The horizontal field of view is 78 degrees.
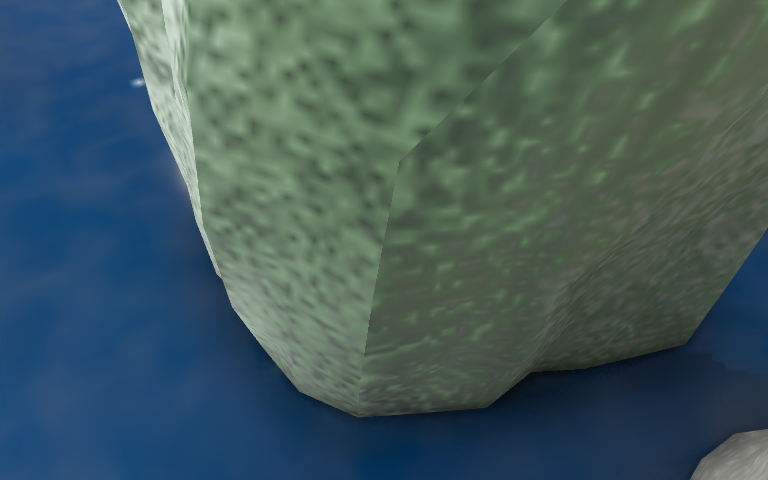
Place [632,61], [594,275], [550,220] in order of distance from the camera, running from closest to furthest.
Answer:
[632,61] → [550,220] → [594,275]

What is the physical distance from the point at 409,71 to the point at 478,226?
0.067m

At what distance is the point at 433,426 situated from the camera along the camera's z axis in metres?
0.302

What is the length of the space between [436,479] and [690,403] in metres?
0.188

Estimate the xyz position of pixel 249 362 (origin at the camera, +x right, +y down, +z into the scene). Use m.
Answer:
(-0.091, 0.083, 0.318)

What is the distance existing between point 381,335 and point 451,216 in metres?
0.072

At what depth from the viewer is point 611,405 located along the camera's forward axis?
0.320 metres

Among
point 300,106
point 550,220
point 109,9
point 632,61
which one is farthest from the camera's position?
point 109,9

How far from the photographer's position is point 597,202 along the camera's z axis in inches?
7.10

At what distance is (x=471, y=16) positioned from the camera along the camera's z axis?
121mm

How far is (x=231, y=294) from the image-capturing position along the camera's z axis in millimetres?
252

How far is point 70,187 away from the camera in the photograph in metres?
0.401

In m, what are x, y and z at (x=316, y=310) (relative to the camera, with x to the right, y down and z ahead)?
(-0.031, 0.032, 0.217)

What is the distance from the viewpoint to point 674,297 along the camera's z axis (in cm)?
30.1

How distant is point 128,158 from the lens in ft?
1.408

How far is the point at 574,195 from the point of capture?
0.176m

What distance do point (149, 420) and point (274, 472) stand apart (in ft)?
0.277

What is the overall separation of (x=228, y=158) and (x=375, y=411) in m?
0.190

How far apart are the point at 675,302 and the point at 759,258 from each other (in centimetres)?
18.4

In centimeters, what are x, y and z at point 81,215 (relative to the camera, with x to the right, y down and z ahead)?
(-24.6, -2.0, 38.4)

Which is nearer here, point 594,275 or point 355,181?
point 355,181

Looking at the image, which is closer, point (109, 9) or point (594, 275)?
point (594, 275)

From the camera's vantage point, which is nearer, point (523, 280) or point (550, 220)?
point (550, 220)
